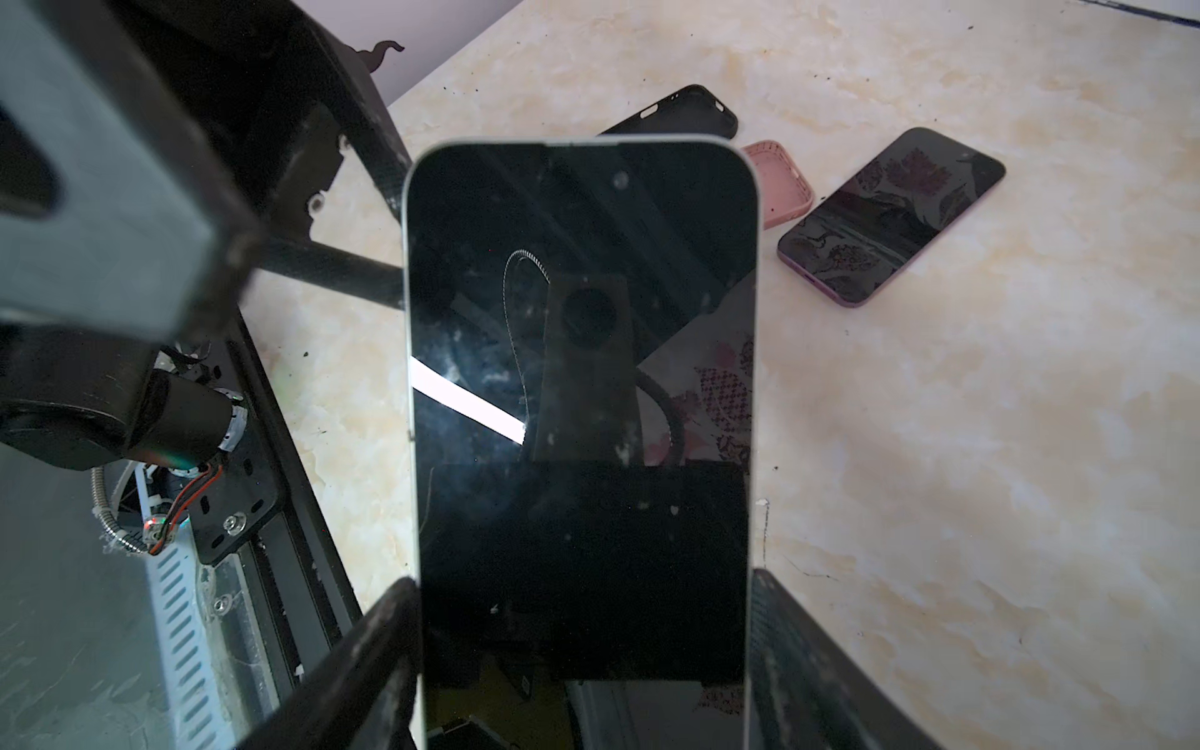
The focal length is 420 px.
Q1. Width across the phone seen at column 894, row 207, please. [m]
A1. 0.071 m

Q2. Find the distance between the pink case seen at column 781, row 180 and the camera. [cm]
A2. 33.7 cm

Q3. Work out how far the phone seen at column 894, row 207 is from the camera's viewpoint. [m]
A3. 0.297 m

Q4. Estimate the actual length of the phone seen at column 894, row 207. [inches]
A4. 5.9 in

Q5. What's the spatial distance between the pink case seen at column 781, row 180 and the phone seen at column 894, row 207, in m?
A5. 0.080 m

